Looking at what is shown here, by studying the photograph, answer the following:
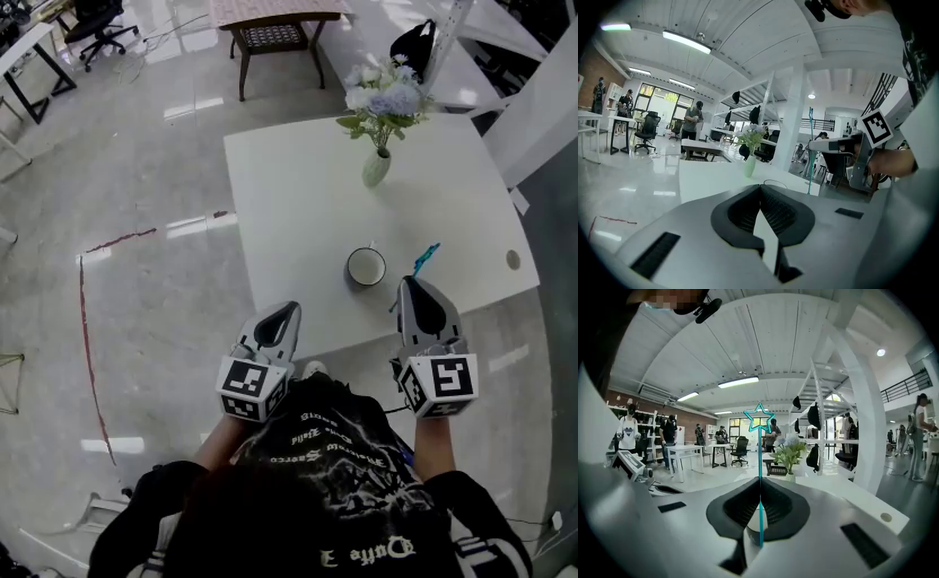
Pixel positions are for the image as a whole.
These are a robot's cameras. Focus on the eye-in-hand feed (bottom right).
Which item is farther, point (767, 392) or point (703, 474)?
point (767, 392)

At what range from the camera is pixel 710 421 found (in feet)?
20.146

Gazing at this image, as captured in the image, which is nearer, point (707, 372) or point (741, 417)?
point (707, 372)

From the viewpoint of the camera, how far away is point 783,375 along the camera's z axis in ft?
7.875

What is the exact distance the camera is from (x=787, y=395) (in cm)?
405.5

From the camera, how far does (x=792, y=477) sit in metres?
0.370

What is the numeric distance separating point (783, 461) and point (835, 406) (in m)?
1.166

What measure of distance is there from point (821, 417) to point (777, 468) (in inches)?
68.11

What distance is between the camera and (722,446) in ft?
9.699

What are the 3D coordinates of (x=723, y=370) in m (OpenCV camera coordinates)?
(-1.143, -2.044, 2.290)

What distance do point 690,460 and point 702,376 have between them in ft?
9.852

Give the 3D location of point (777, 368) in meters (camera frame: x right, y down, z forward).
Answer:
(0.584, -2.033, 2.228)

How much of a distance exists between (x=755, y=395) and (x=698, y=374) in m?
2.709

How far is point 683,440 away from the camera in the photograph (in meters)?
3.977

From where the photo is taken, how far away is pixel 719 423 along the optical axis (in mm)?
5249

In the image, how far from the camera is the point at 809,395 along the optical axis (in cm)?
157.9

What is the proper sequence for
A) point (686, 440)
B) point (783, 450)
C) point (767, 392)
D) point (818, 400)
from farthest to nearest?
1. point (686, 440)
2. point (767, 392)
3. point (818, 400)
4. point (783, 450)
